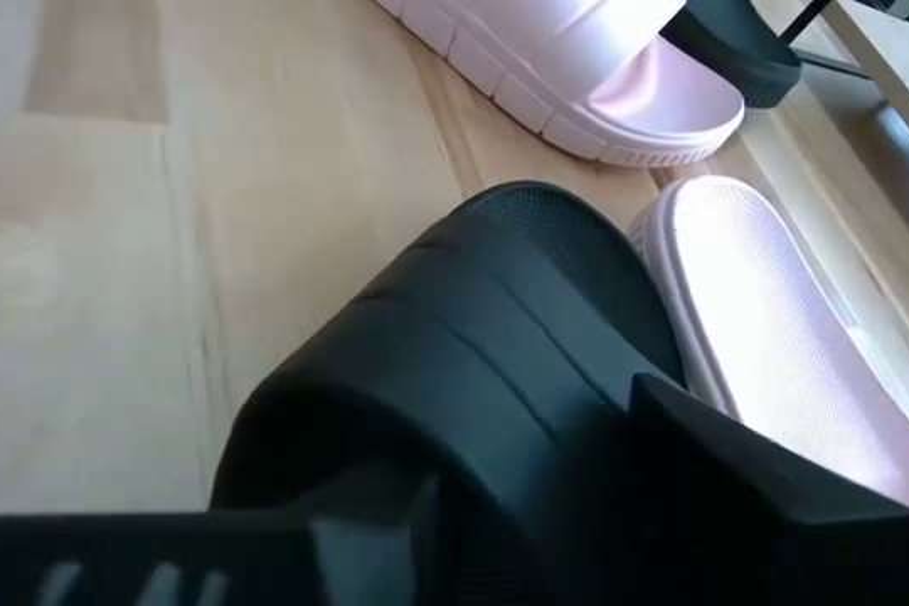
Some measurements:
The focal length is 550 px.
How far into the scene is the black slide at <716, 31>, counting from the camera? -> 28.7 cm
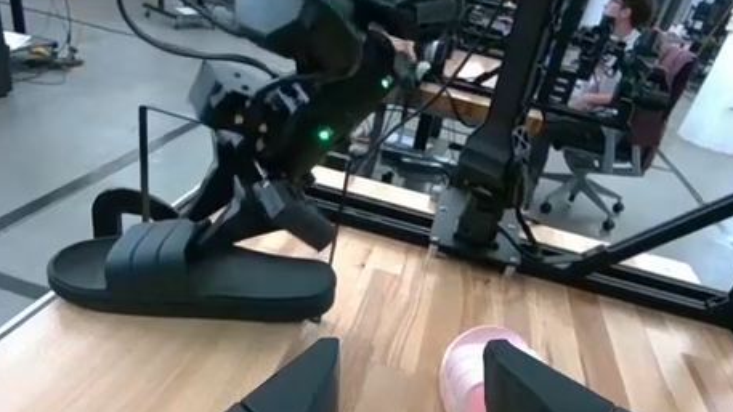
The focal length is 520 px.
How far into the scene is the pink slide at <462, 358>, counting from the camera? -> 51.0 cm
